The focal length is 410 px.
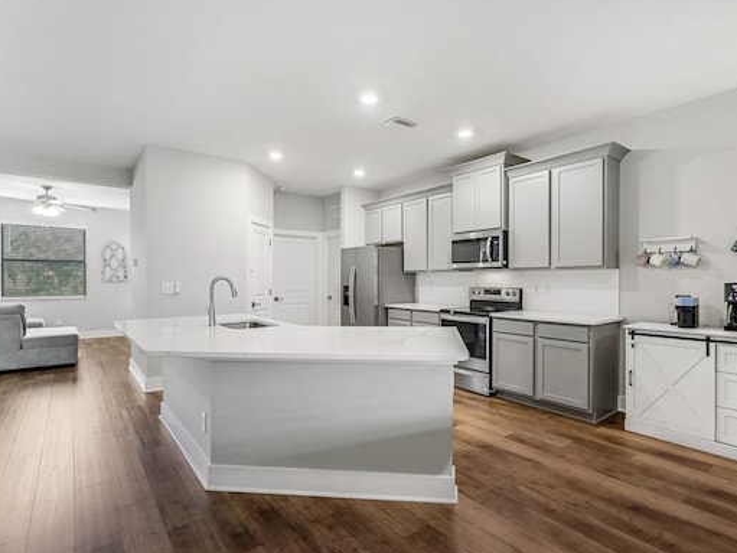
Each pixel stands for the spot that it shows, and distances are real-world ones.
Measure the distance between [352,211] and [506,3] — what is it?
4.38 meters

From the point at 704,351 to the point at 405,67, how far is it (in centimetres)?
287

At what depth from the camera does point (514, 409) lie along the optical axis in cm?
369

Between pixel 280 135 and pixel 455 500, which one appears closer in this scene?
pixel 455 500

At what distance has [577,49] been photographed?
2461mm

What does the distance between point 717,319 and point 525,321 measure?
1462mm

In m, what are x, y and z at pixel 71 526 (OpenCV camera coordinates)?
(-1.45, 1.23, 2.10)

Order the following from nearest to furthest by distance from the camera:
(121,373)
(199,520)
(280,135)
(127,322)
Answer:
(199,520)
(127,322)
(280,135)
(121,373)

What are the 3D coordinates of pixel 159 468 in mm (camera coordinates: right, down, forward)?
(-1332, 1238, 2701)

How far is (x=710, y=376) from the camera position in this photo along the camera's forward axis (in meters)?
2.66

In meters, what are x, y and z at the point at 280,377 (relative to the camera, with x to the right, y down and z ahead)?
(-0.48, 0.57, 2.32)

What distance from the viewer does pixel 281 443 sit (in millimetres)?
2330

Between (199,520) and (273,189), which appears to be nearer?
(199,520)

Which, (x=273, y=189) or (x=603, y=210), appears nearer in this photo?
(x=603, y=210)

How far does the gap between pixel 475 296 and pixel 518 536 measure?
3.18m

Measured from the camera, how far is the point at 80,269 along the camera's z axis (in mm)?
8733

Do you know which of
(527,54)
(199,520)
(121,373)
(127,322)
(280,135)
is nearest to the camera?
(199,520)

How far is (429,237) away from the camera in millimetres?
5226

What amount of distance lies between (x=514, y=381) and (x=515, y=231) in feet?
4.99

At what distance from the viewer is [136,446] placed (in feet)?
10.1

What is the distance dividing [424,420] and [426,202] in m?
3.56

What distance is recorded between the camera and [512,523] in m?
1.96

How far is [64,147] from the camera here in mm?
4710
